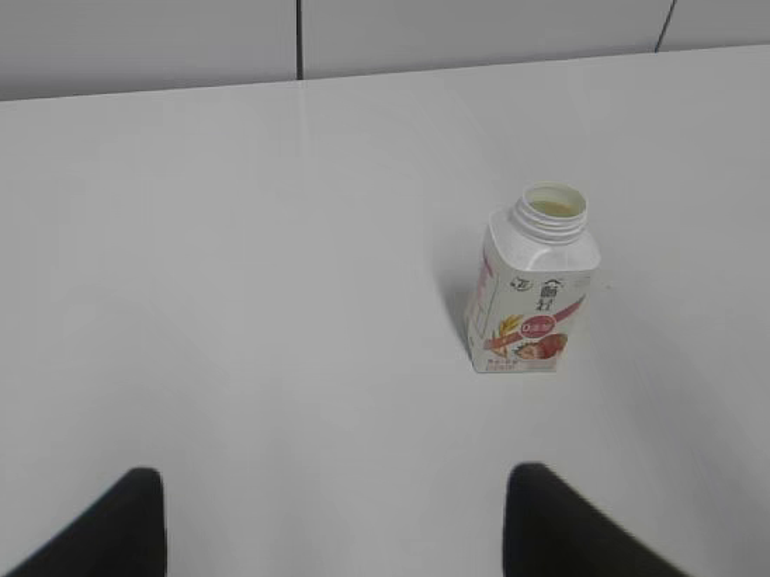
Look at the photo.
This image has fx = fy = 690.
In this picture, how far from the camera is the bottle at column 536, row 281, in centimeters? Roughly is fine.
37

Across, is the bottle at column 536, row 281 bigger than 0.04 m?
Yes

